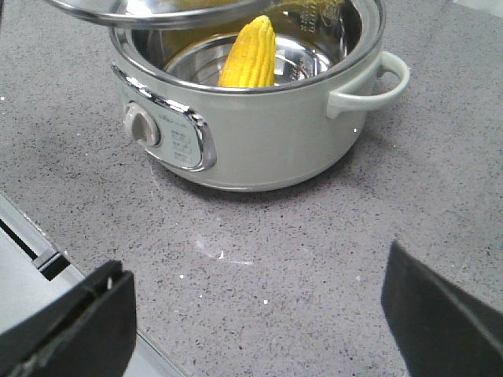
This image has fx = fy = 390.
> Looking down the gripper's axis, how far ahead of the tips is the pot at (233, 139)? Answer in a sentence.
In the pointing direction, the distance still to close between the jaws and the pot at (233, 139) is 194 mm.
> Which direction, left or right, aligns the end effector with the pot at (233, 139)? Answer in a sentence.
The lateral correction needed for the pot at (233, 139) is to the left.
